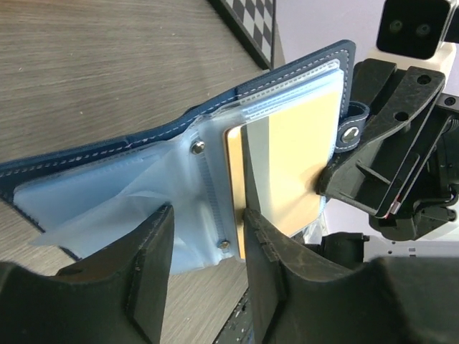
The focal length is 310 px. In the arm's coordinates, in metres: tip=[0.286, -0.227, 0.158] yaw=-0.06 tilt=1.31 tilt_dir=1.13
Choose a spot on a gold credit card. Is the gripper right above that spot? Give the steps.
Gold credit card: pixel (291, 135)
Spot straight below the gripper: (205, 210)
Error right in the image ≈ 0.003 m
Error up in the image ≈ 0.030 m
Image right, in the arm's axes = (cos(yaw), sin(yaw)) = (cos(-0.06), sin(-0.06)) = (0.998, -0.060)
Image up, in the arm's axes = (-sin(yaw), cos(yaw)) = (0.060, 0.998)
Move = error right × image right + error up × image up = 0.003 × (0.998, -0.060) + 0.030 × (0.060, 0.998) = (0.005, 0.030) m
Target = tip + move = (0.286, -0.227) + (0.005, 0.030) = (0.291, -0.197) m
Distance to move = √(0.005² + 0.030²) = 0.030 m
Lined up (within 0.02 m)? 0.030 ≥ 0.02, so no
